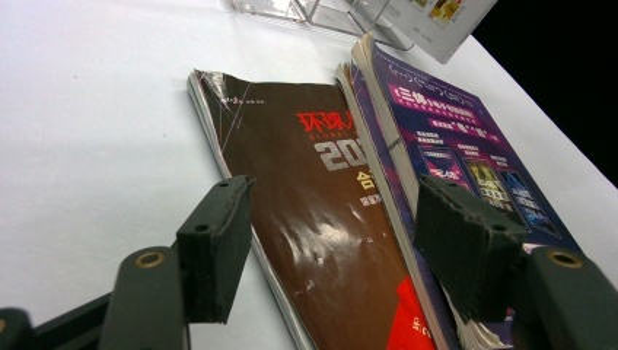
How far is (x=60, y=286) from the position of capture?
0.11 meters

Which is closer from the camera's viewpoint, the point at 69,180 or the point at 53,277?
the point at 53,277

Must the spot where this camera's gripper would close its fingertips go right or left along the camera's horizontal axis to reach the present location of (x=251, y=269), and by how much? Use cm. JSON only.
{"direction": "left", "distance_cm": 3.6}

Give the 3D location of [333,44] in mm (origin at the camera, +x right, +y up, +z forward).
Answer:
(25, 135, 325)

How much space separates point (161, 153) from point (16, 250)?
0.228ft

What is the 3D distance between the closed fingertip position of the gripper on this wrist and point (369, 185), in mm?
104

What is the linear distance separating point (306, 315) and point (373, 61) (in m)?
0.22

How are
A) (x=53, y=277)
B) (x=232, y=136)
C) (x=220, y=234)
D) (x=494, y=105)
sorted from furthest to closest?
(x=494, y=105), (x=232, y=136), (x=53, y=277), (x=220, y=234)

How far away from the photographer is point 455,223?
81 millimetres

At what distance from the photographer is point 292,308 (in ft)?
0.45

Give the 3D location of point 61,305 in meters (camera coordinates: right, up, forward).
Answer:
(-0.088, -0.046, 0.112)

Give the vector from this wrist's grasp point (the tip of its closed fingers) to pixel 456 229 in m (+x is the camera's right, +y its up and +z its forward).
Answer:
(0.028, -0.006, -0.034)

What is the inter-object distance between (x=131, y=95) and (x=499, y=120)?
0.42 metres

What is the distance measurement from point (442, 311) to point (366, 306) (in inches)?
1.74

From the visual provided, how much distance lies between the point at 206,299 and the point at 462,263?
0.201 feet

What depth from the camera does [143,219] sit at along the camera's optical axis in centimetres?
14.1

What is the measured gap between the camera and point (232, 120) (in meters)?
0.19

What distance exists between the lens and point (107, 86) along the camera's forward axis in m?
0.17

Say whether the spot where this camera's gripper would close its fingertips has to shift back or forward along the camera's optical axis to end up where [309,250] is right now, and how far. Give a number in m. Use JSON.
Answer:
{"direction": "forward", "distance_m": 0.050}

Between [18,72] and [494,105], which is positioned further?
[494,105]

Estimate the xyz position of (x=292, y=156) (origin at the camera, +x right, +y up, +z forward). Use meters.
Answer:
(-0.010, 0.012, 0.197)

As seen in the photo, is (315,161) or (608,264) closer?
(315,161)

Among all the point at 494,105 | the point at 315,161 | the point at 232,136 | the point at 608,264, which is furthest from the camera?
the point at 494,105

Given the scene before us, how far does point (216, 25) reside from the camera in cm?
25.4

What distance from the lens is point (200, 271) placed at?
0.07m

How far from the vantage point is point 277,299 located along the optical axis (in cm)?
14.2
